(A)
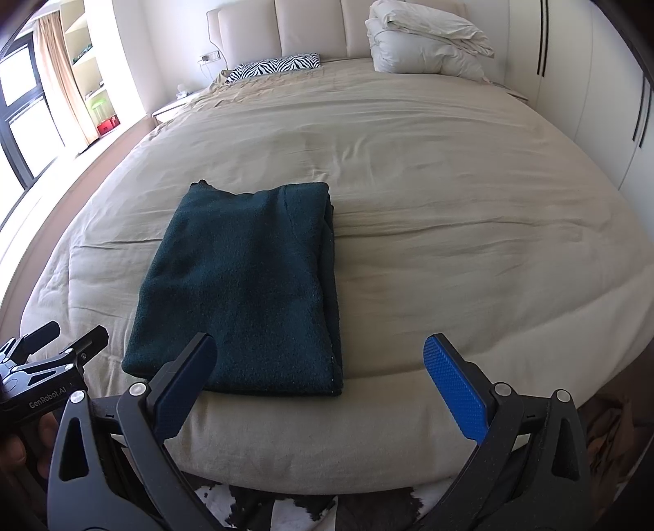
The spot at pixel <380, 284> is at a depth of 25.6cm.
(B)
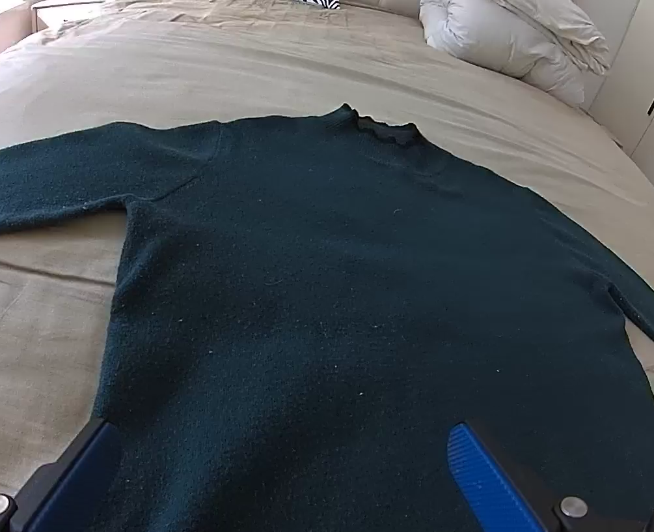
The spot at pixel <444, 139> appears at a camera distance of 52.8cm.
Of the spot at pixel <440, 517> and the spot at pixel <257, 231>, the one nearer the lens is the spot at pixel <440, 517>.
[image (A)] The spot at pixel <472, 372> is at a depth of 7.3cm.
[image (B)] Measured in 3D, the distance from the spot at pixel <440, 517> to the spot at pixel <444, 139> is 48.0cm.
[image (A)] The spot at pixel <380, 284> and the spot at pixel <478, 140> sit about 47.5cm from each other.
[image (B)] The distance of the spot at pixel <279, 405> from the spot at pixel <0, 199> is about 26.2cm.
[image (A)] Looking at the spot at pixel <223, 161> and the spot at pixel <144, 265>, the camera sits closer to the spot at pixel <144, 265>.
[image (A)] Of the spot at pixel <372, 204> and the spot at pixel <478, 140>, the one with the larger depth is the spot at pixel <478, 140>.
